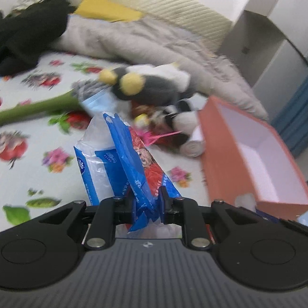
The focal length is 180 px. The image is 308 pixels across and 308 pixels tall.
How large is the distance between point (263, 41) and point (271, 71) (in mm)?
414

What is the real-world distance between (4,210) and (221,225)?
0.28 meters

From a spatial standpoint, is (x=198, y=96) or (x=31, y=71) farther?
(x=198, y=96)

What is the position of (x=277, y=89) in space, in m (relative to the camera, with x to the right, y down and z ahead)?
(1.554, -0.786, 1.701)

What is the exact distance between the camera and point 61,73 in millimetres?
454

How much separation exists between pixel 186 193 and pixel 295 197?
0.37m

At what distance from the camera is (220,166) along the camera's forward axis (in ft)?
1.20

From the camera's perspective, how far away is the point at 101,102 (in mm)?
363

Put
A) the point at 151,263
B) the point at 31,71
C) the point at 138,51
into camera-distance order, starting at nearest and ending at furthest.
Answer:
the point at 151,263 < the point at 31,71 < the point at 138,51

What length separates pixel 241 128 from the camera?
21.68 inches

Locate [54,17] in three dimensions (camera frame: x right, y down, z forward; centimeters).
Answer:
(-33.4, -46.1, 39.4)

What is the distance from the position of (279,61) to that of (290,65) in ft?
0.69

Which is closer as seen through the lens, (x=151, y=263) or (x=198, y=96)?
(x=151, y=263)

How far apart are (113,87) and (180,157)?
9.77 inches

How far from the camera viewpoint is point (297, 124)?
171.4 cm

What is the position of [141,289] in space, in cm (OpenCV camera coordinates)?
(-0.3, 3.8, 3.9)

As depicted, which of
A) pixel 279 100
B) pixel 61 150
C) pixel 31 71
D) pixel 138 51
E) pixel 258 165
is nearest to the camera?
pixel 61 150

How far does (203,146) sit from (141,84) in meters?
0.20

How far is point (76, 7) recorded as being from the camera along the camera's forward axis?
1.16m

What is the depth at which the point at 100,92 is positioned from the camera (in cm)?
38.0

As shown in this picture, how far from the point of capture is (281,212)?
0.29 metres

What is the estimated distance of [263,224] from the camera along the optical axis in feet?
0.22
